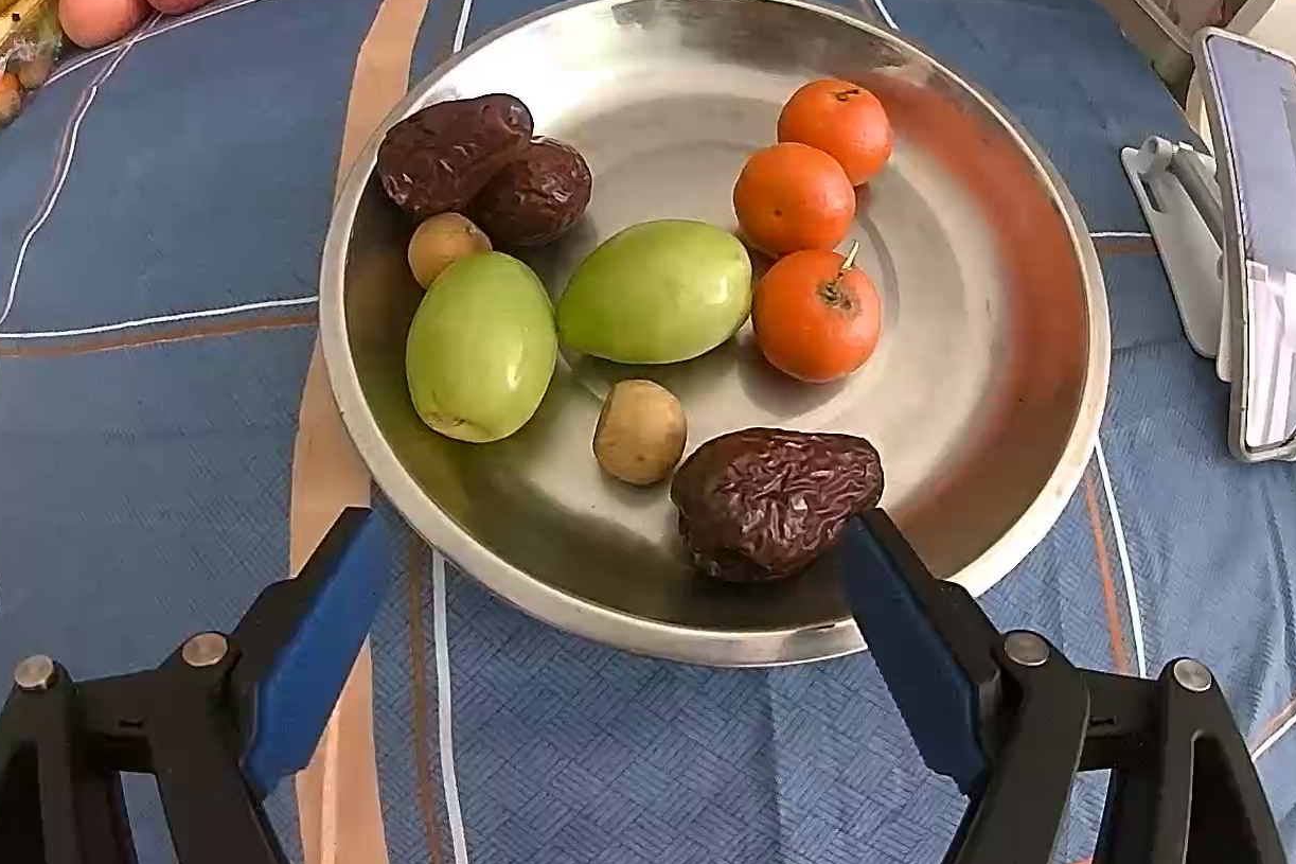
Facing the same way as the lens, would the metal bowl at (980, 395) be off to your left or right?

right

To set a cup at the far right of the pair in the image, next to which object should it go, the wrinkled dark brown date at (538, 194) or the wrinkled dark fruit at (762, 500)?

the wrinkled dark fruit

